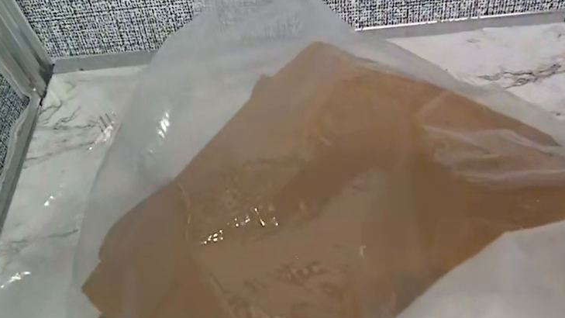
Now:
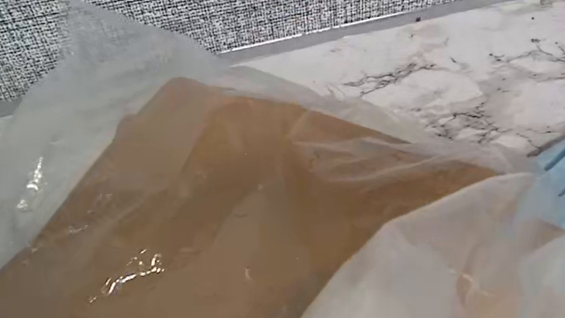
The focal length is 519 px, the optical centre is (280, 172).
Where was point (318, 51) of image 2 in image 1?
[454, 40]
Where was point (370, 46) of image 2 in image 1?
[512, 41]
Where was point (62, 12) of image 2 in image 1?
out of view
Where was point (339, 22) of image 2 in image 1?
[479, 13]
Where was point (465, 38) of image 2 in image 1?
out of view
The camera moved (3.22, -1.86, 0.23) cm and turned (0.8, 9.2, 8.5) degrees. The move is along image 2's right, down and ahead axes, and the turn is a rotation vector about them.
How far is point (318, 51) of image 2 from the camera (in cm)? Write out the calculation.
In image 1: (454, 40)
Lens distortion: small, but non-square pixels can throw off triangulation
Estimated depth ≈ 57.6 cm
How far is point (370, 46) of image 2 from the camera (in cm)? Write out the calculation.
In image 1: (512, 41)
Lens distortion: small, but non-square pixels can throw off triangulation
Estimated depth ≈ 57.3 cm
